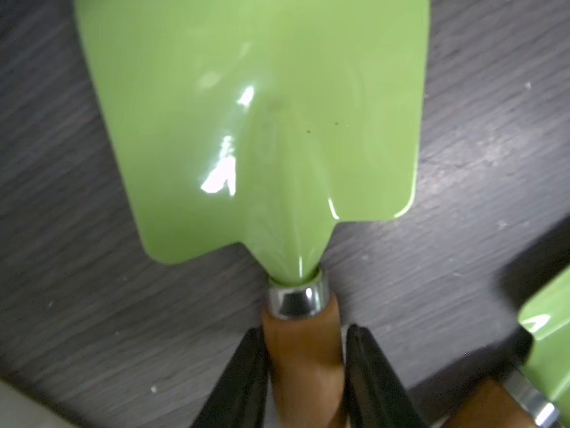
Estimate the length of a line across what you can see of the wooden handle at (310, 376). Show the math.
True size ≈ 1.9 cm
Opposite edges: (271, 381), (344, 373)
Apparent size = √((344 − 271)² + (381 − 373)²) = 73 px
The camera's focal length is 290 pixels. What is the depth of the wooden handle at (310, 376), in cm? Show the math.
Distance = focal length × true size / apparent size = 290 × 1.9 / 73 = 7.5 cm
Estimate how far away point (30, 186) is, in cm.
7.7
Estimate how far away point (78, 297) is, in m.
0.09
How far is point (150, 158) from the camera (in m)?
0.07
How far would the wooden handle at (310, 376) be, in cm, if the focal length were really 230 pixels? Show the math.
Distance = focal length × true size / apparent size = 230 × 1.9 / 73 = 6.0 cm
